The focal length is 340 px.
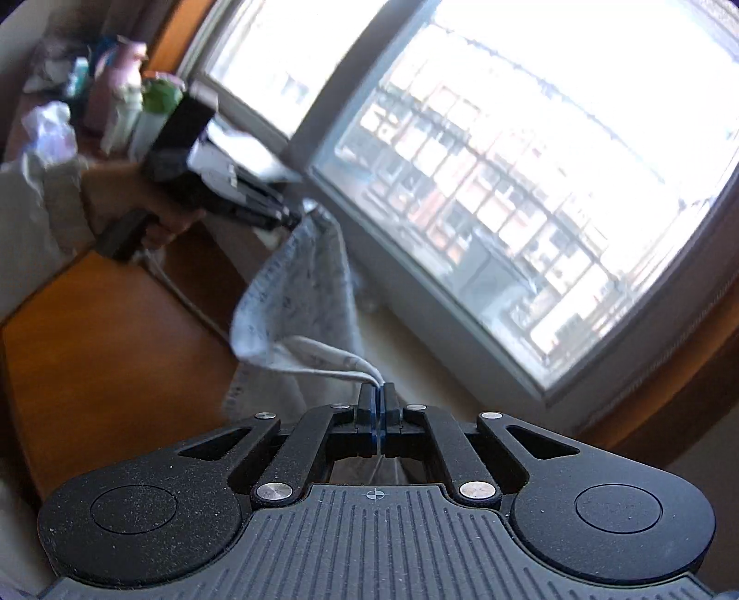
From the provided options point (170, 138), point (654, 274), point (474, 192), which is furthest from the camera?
point (474, 192)

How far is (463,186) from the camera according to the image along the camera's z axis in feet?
1.47

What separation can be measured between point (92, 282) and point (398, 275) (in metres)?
0.50

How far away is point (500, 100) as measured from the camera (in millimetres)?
393

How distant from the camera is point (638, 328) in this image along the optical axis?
32.7 centimetres

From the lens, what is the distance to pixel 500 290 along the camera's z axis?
43.2 cm

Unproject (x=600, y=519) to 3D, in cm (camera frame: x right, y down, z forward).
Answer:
(3.8, 3.4, 4.3)

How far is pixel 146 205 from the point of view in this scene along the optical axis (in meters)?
0.24

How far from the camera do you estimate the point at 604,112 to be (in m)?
0.32

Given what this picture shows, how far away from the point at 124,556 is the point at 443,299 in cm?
46.1

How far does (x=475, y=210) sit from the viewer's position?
0.44 metres

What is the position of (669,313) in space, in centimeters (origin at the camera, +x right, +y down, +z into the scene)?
(35.2, -1.3, 30.4)

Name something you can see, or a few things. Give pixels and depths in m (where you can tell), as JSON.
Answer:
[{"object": "wooden tabletop", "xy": [93, 351], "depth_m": 0.342}, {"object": "pale grey garment", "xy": [300, 285]}]

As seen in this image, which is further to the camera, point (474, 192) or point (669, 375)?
point (474, 192)

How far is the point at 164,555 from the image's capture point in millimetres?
36

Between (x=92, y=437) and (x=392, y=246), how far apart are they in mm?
485

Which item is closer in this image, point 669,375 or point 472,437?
point 472,437

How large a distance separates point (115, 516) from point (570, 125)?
1.746 feet
